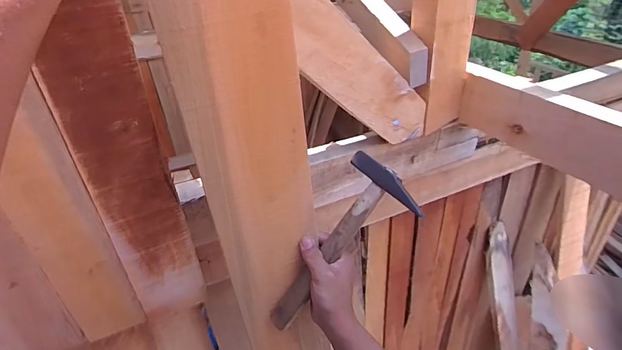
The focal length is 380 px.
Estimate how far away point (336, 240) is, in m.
0.46
